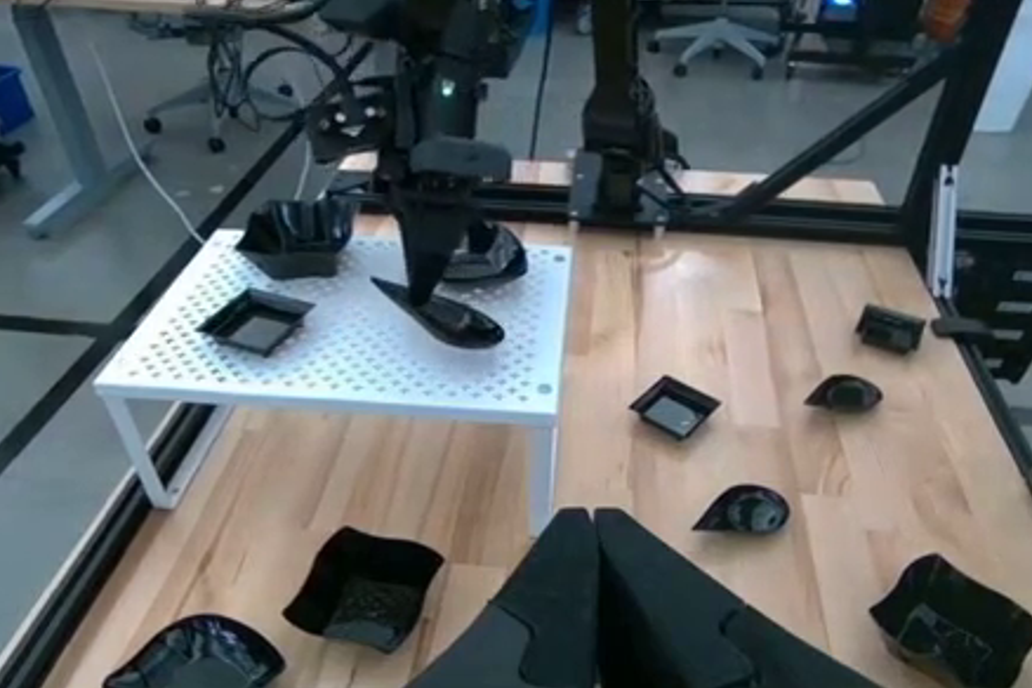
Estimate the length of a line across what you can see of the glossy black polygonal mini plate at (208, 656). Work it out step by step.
True size ~ 9.2 cm
Edges: (135, 655), (281, 655)
Size in pixels = 281 - 135 = 146 px
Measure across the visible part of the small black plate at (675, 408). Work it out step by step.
True size ~ 5.8 cm
Edges: (646, 392), (702, 422)
Size in pixels = sqrt((702 - 646)**2 + (422 - 392)**2) = 64 px
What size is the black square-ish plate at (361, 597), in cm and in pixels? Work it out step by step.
True size ~ 8.2 cm
Edges: (314, 568), (421, 612)
Size in pixels = sqrt((421 - 314)**2 + (612 - 568)**2) = 116 px
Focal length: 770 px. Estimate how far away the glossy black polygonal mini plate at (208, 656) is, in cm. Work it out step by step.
Depth = focal length * true size / size in pixels = 770 * 9.2 / 146 = 48.5 cm
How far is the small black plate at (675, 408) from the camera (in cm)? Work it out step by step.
Depth = focal length * true size / size in pixels = 770 * 5.8 / 64 = 69.8 cm
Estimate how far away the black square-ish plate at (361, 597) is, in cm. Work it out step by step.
Depth = focal length * true size / size in pixels = 770 * 8.2 / 116 = 54.4 cm
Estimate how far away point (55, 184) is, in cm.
287.7
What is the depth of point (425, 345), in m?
0.559
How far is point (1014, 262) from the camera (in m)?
0.943
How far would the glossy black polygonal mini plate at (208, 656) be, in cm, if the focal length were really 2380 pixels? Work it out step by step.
Depth = focal length * true size / size in pixels = 2380 * 9.2 / 146 = 150.0 cm
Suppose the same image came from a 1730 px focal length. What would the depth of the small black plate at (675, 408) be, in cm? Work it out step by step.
Depth = focal length * true size / size in pixels = 1730 * 5.8 / 64 = 156.8 cm
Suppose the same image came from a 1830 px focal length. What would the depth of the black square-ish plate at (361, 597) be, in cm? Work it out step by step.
Depth = focal length * true size / size in pixels = 1830 * 8.2 / 116 = 129.4 cm
